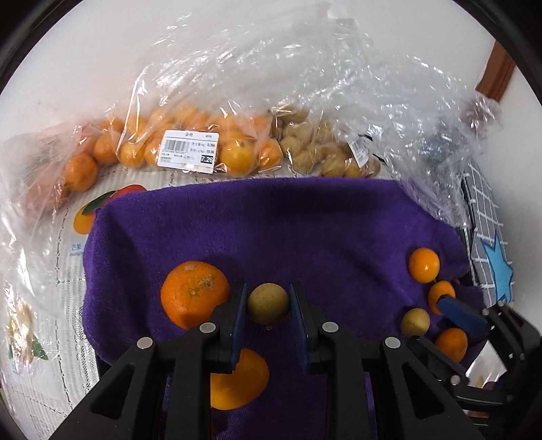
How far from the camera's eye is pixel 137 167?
17.3cm

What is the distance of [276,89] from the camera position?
0.599 feet

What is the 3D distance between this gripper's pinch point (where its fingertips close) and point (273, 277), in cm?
1.6

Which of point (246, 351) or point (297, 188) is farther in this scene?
point (297, 188)

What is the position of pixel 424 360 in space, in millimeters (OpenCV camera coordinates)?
(105, 84, 90)

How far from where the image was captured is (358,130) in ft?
0.586

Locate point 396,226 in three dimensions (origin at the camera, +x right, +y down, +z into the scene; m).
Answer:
(0.134, -0.009, 0.188)

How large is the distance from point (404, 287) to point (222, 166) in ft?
0.645

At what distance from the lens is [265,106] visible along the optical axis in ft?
0.622

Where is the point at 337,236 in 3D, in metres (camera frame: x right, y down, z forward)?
(0.059, 0.002, 0.171)

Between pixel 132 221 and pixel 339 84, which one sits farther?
pixel 339 84

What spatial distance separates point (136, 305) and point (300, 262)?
12.1 centimetres

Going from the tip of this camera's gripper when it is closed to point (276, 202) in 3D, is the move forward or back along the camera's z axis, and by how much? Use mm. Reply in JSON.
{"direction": "forward", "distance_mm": 24}

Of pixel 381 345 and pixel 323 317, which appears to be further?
pixel 323 317

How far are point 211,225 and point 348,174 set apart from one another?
0.143 m

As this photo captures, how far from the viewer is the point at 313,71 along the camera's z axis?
17.0 centimetres

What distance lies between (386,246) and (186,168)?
19.9 centimetres

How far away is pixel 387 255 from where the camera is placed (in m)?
0.172

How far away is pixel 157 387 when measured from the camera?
52 mm

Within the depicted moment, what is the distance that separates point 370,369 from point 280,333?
0.238 feet

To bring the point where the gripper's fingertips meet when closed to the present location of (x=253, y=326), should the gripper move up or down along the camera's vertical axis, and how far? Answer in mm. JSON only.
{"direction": "down", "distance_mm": 25}

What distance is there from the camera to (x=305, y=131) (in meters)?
0.192

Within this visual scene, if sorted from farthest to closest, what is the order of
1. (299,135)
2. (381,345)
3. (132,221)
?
(299,135), (132,221), (381,345)

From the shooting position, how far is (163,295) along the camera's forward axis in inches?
4.01

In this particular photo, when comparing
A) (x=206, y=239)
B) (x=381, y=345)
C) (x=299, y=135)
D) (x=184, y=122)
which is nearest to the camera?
(x=381, y=345)

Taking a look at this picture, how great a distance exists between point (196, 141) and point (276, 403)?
214mm

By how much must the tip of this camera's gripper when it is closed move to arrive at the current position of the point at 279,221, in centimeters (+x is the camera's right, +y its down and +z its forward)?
(1.0, -4.5, 3.4)
